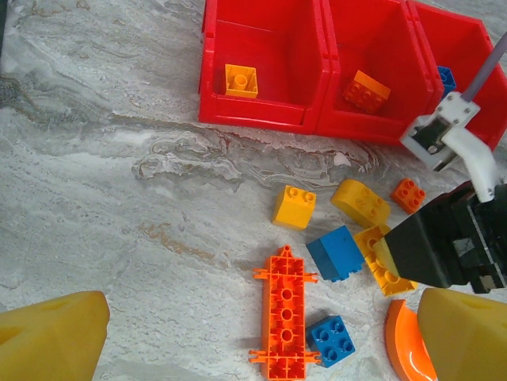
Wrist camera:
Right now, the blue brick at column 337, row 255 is two hundred two millimetres from the gripper tips.
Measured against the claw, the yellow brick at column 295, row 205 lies right.
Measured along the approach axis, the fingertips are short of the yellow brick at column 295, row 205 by one hundred ninety millimetres.
